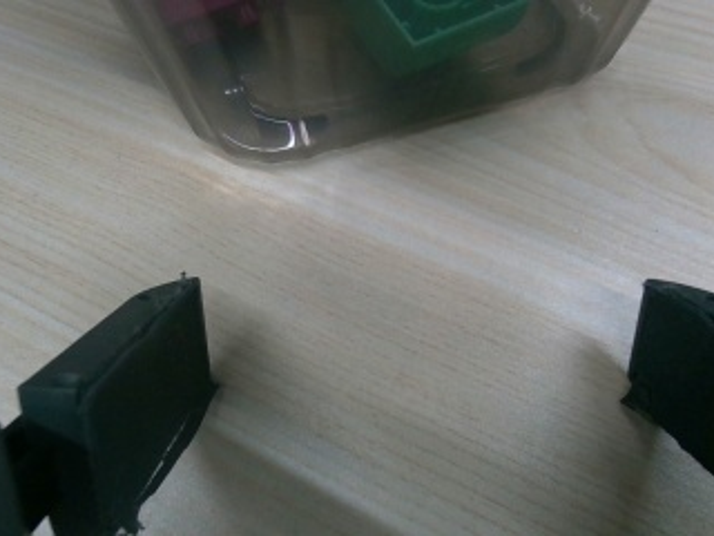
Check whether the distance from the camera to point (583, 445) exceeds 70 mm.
Yes.

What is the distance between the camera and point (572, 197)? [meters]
0.12 m.

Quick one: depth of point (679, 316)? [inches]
3 in.

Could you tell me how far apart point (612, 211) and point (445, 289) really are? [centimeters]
5 cm.

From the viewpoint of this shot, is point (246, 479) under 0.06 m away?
No.

